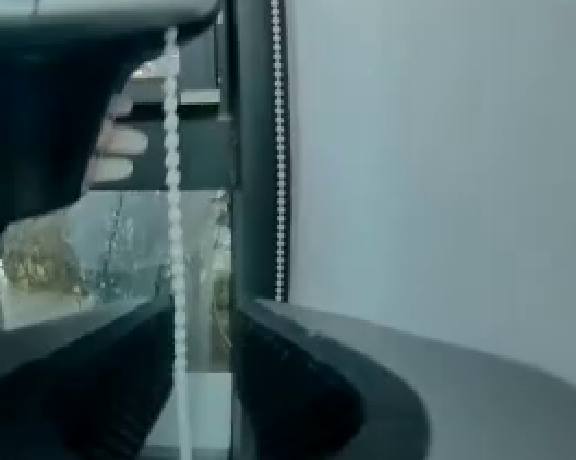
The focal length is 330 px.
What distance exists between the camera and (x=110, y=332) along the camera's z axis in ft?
0.207

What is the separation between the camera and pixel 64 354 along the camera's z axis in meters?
0.051

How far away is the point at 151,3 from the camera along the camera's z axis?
8.0 centimetres

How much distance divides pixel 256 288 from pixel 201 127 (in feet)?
0.449

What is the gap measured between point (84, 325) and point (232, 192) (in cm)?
22.1

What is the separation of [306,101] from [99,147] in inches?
5.30

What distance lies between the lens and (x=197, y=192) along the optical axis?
27.8 cm

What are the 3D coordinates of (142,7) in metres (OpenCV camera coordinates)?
(-0.043, -0.068, 0.079)

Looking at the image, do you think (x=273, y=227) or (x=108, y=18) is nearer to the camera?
(x=108, y=18)

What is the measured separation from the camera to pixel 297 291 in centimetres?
26.3

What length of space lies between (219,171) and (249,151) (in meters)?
0.063

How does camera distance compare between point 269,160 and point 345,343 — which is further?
point 269,160

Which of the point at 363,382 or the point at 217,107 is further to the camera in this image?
the point at 217,107

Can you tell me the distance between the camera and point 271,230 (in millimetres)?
241

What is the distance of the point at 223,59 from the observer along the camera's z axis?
0.239 metres

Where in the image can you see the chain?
(175, 223)

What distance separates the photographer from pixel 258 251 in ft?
0.799

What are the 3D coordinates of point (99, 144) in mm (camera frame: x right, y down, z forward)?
(-75, -32, 114)
